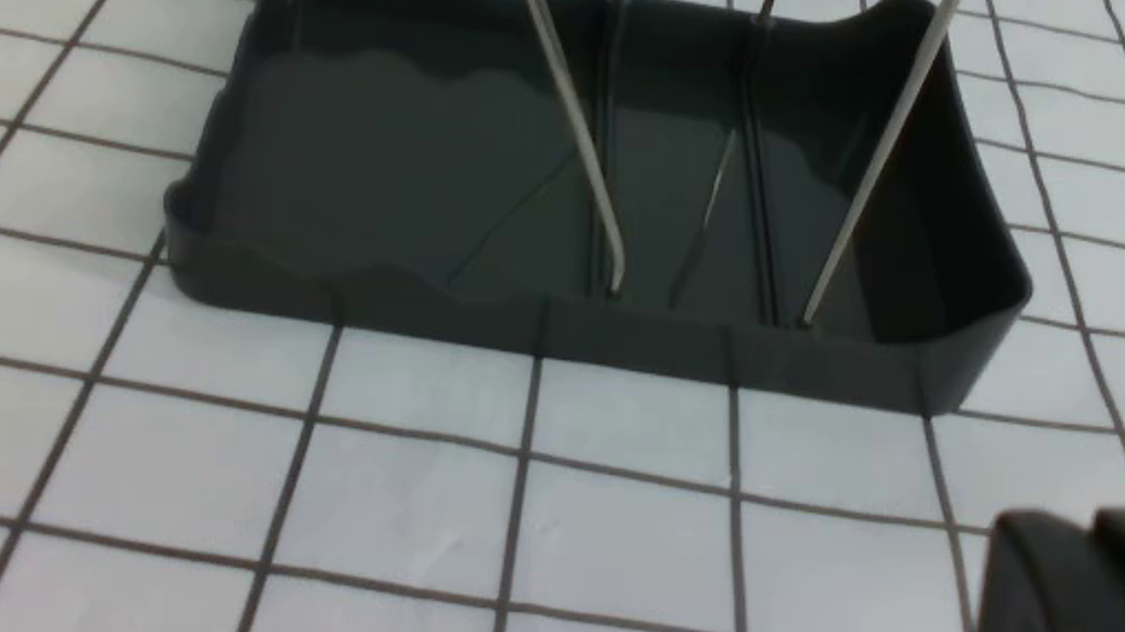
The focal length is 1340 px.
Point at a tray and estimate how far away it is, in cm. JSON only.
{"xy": [507, 308], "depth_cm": 32.3}
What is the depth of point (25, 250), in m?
0.336
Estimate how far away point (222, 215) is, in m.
0.358
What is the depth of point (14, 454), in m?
0.294
